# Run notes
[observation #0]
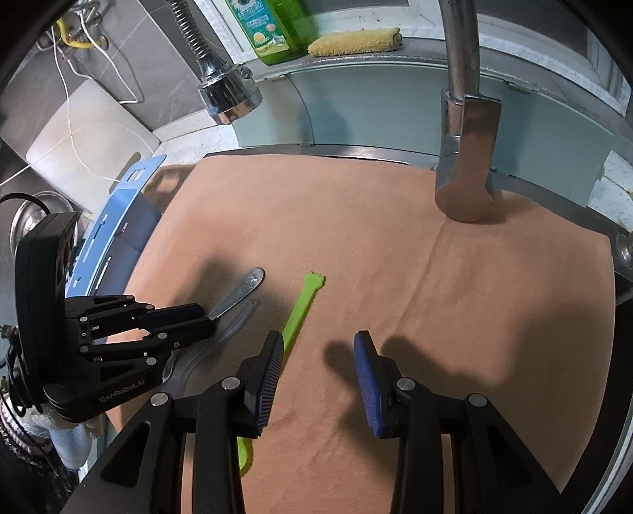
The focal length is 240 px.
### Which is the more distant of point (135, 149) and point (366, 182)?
point (135, 149)

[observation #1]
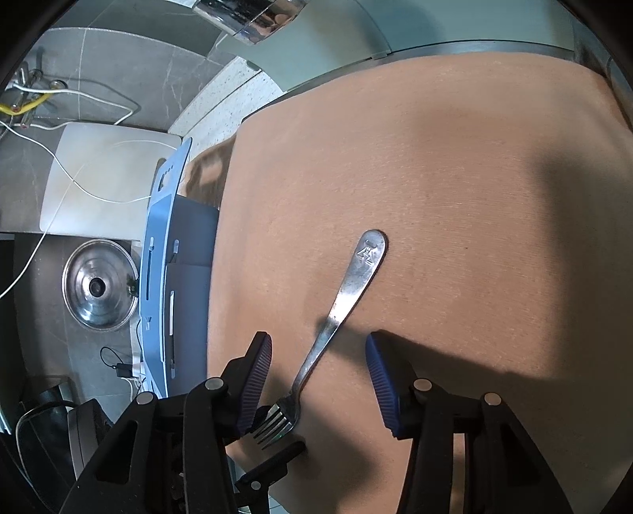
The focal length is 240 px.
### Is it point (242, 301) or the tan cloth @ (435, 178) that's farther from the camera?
point (242, 301)

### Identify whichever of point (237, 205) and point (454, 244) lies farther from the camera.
point (237, 205)

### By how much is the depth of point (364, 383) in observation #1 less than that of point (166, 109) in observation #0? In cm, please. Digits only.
29

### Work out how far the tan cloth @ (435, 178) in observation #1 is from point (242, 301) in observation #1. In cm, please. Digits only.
17

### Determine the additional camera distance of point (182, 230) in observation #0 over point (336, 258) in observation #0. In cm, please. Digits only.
8

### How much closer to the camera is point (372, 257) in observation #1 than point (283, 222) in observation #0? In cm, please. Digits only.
8

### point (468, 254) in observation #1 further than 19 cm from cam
No

